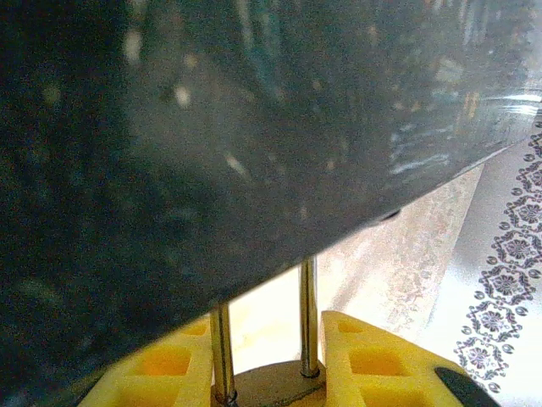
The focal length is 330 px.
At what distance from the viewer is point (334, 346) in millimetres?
70

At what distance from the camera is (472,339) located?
1.695 feet

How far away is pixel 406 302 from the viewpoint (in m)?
0.384

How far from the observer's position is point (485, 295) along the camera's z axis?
0.523 meters

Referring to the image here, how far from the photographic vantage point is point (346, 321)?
8.3 centimetres

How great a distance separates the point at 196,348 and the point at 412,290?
0.378 metres

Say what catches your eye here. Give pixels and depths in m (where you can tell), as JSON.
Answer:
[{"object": "padlock", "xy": [271, 383], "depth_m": 0.077}, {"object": "tin", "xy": [212, 127]}]

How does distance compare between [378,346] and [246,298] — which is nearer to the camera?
[378,346]

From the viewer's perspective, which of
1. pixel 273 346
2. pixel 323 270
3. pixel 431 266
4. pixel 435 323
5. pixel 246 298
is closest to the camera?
pixel 246 298

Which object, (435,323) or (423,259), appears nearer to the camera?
(423,259)

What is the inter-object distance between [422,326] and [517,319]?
0.151 metres

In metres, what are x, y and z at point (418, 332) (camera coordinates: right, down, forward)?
(0.219, 0.180, 0.472)

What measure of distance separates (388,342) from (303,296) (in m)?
0.021

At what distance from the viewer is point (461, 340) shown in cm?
52.4

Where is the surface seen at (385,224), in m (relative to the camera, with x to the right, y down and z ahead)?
(0.099, 0.015, 0.273)

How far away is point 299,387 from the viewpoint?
0.246 ft

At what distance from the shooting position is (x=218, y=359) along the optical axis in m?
0.070

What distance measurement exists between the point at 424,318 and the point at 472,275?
13.6cm
